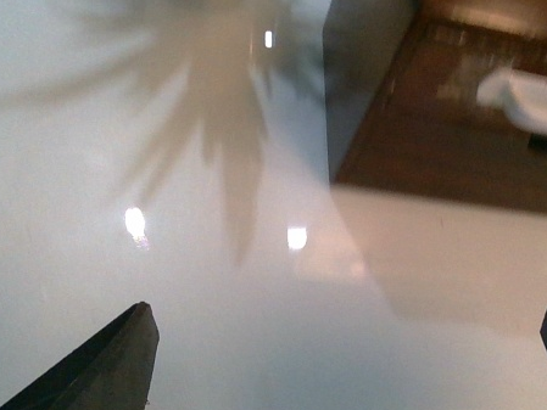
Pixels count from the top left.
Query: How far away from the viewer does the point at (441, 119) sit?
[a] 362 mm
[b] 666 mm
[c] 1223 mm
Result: [a] 362 mm
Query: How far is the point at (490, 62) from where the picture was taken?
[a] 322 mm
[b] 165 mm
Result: [a] 322 mm
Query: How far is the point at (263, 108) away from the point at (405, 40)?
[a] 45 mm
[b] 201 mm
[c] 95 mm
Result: [b] 201 mm
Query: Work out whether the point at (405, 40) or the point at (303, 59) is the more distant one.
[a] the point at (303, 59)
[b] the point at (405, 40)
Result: [a] the point at (303, 59)
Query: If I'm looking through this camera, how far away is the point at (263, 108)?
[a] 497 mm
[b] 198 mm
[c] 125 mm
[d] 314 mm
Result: [a] 497 mm
